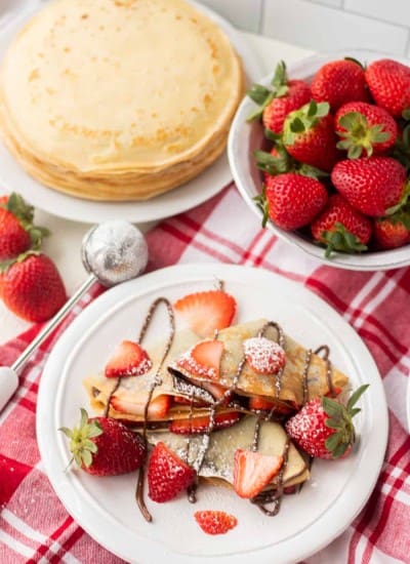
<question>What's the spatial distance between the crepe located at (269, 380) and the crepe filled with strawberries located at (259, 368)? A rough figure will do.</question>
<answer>Approximately 1 centimeter.</answer>
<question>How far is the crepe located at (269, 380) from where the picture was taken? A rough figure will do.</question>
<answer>Approximately 79 centimeters.</answer>
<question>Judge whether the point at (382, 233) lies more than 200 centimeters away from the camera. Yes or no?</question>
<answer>No.</answer>
